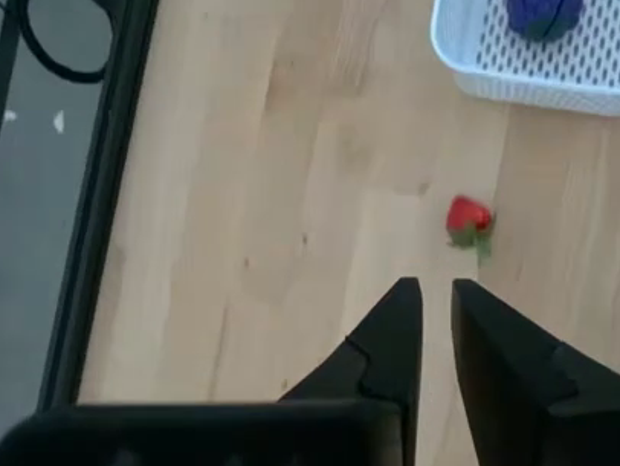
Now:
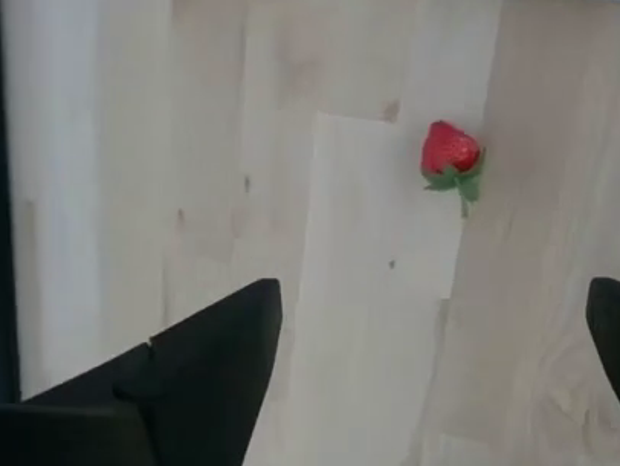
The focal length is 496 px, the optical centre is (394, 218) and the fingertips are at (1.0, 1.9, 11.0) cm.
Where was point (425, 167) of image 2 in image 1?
[448, 228]
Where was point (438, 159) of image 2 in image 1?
[458, 221]
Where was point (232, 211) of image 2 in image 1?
[290, 262]
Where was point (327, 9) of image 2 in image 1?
[381, 114]
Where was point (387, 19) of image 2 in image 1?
[424, 122]
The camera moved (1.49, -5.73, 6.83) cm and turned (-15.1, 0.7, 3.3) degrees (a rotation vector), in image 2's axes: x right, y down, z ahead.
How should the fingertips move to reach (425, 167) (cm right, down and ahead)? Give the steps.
Match in image 1: (448, 228)
Lens distortion: small
Without the rotation = (448, 228) rotated by (15.1, -0.7, -3.3) degrees = (440, 92)
Shift in y = 92 − 167 = -75 px
Pixels from centre = 92 − 218 = -126 px
Depth = (focal length × move down − pixels from centre × move ahead) ÷ shift = (496 × (-5.73) − (-126) × 6.83) ÷ (-75) = (-2842.08 − (-860.58)) ÷ (-75) = -1981.5 ÷ (-75) = 26.4 cm
Right of the camera = (x − centre x) × depth ÷ focal length = (425 − 394) × 26.4 ÷ 496 = 1.6 cm
Down from the camera = (y − centre y) × depth ÷ focal length = (167 − 218) × 26.4 ÷ 496 = -2.7 cm
Offset = (right, down, depth) − fingertips = (1.6, -2.7, 26.4) − (1.0, 1.9, 11.0) = (0.6, -4.6, 15.4) cm
Would closing now pinch that exact spot? no
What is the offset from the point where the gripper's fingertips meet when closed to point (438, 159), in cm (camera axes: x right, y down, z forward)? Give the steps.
Match in image 1: (458, 221)
Lens distortion: small
Without the rotation = (458, 221) rotated by (15.1, -0.7, -3.3) degrees = (450, 84)
Shift in y = 84 − 159 = -75 px
Pixels from centre = 84 − 218 = -134 px
Depth = (focal length × move down − pixels from centre × move ahead) ÷ shift = (496 × (-5.73) − (-134) × 6.83) ÷ (-75) = (-2842.08 − (-915.22)) ÷ (-75) = -1926.86 ÷ (-75) = 25.7 cm
Right of the camera = (x − centre x) × depth ÷ focal length = (438 − 394) × 25.7 ÷ 496 = 2.3 cm
Down from the camera = (y − centre y) × depth ÷ focal length = (159 − 218) × 25.7 ÷ 496 = -3.1 cm
Offset = (right, down, depth) − fingertips = (2.3, -3.1, 25.7) − (1.0, 1.9, 11.0) = (1.3, -5.0, 14.7) cm
Would closing now pinch that exact spot? no
